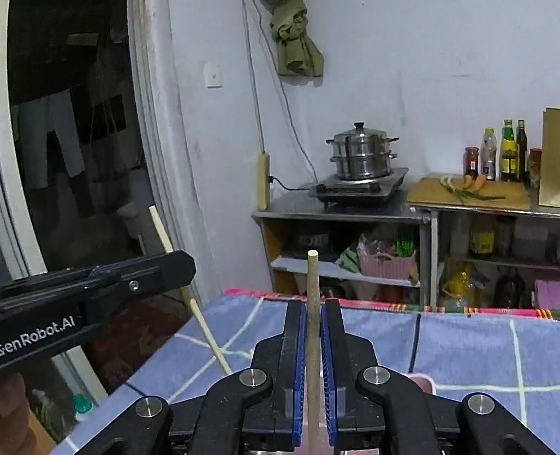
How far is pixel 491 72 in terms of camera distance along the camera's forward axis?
3.649ft

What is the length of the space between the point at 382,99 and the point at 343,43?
13.54 inches

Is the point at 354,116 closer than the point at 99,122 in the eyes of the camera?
Yes

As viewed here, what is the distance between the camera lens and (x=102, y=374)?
4.903 ft

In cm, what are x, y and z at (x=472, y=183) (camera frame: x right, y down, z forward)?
(70.8, -16.4, 109.1)

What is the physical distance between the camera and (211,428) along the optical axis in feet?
0.203

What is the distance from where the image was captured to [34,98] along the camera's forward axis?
1993mm

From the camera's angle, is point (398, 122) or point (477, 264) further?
point (398, 122)

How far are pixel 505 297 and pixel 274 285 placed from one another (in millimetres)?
1101

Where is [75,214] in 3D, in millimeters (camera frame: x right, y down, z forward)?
(-1986, -125, 2810)

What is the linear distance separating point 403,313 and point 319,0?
5.141ft

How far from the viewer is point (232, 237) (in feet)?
4.505

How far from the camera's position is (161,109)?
1.119 meters

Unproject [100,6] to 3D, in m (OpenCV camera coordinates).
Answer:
(-1.685, -1.973, 2.232)

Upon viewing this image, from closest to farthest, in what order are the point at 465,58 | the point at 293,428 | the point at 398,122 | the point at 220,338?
the point at 293,428 → the point at 220,338 → the point at 465,58 → the point at 398,122

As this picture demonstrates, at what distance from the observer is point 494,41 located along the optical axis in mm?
1052

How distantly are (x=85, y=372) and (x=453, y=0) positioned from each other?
2053 mm

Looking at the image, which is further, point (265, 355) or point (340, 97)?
point (340, 97)

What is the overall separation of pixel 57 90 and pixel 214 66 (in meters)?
1.969

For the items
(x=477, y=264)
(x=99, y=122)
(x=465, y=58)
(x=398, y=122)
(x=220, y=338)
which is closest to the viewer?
(x=220, y=338)

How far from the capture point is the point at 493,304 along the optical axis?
129.9 centimetres

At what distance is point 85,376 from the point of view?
91.8cm

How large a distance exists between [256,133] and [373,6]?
837mm
